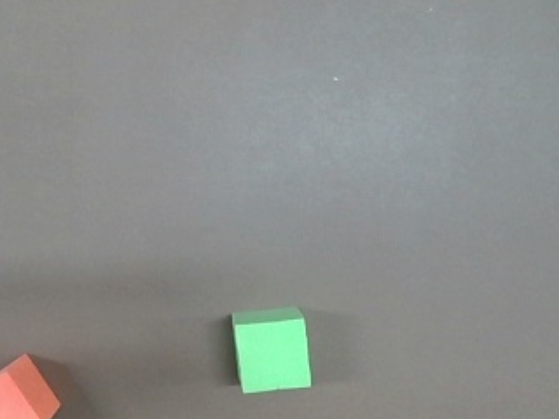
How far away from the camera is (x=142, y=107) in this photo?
0.602 m

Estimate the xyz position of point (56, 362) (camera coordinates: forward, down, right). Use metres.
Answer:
(0.605, 0.142, -0.207)

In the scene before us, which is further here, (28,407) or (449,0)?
(449,0)

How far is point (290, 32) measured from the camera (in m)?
0.609

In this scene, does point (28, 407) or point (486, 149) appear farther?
point (486, 149)

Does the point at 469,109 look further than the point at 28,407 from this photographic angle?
Yes

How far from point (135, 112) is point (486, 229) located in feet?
1.094

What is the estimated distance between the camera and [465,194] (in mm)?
626

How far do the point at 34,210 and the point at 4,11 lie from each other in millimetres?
177

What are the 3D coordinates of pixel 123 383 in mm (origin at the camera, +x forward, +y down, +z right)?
(610, 162, -146)

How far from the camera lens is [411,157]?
0.621m

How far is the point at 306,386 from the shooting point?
561 mm

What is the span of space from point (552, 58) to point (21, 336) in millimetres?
540

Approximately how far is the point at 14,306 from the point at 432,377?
0.392 m

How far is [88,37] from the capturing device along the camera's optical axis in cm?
59.6

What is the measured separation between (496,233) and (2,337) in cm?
46.4

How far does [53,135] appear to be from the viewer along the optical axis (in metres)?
0.597

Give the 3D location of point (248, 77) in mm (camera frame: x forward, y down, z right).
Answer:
(608, -116, -28)

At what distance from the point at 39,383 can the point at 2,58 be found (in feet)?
0.962

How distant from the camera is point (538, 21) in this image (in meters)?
0.624

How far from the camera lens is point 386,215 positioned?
622 mm
